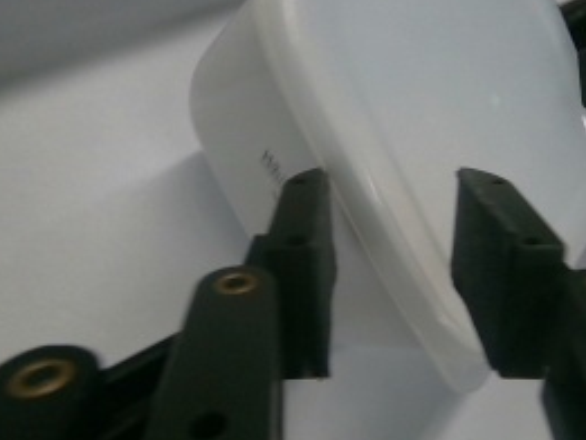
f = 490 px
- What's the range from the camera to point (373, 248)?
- 104 millimetres
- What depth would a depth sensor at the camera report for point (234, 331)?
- 64 millimetres
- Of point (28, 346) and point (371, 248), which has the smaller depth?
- point (371, 248)
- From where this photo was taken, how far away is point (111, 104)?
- 177 millimetres
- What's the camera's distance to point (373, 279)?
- 110 millimetres
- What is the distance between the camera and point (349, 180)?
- 103 millimetres
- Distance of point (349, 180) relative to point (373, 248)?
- 15 millimetres
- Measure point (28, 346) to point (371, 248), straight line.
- 92 millimetres
